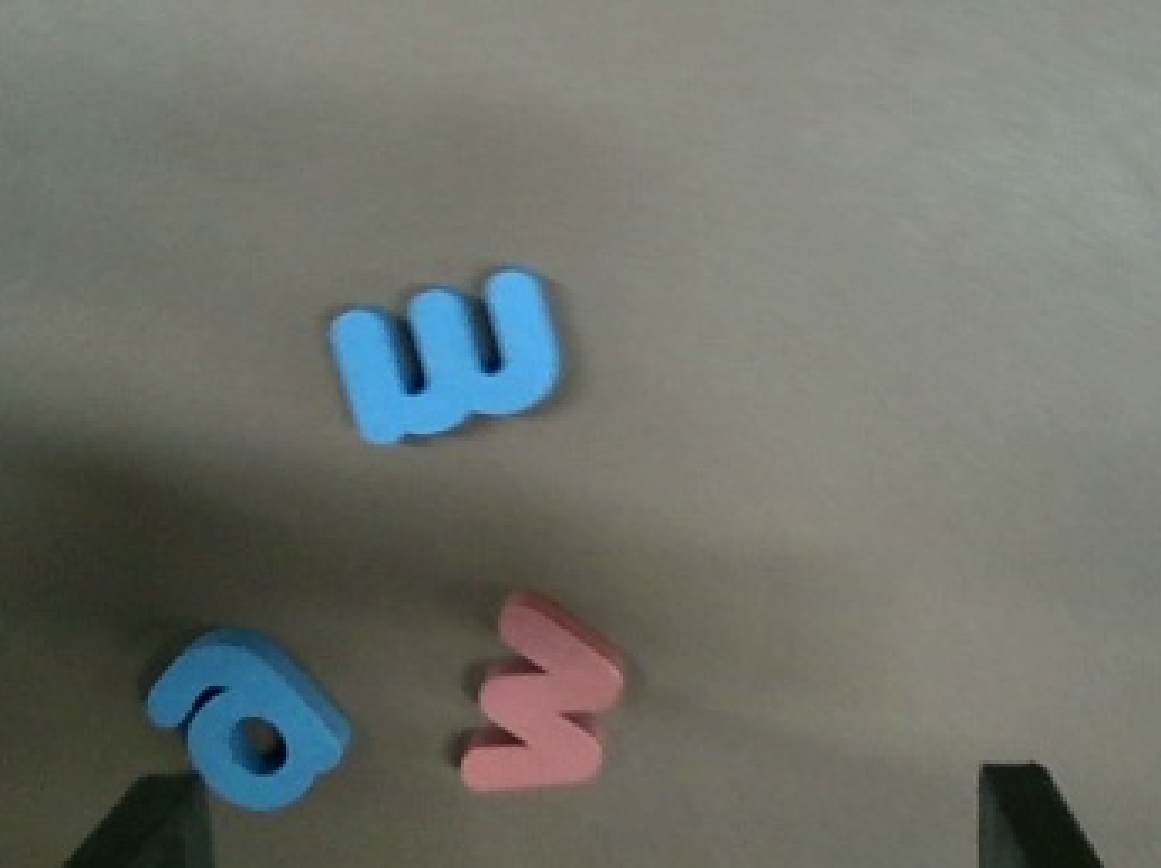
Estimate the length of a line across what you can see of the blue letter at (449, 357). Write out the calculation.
True span ≈ 3.7 cm
Edges: (345, 385), (553, 331)
Apparent span = √((553 - 345)² + (385 - 331)²) = 215 px
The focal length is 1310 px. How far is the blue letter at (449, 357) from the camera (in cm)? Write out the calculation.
Distance = focal length × true span / apparent span = 1310 × 3.7 / 215 = 22.5 cm
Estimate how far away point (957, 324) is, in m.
0.233
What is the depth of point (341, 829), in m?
0.241
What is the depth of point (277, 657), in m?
0.234
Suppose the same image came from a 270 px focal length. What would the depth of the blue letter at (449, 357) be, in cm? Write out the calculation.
Distance = focal length × true span / apparent span = 270 × 3.7 / 215 = 4.6 cm
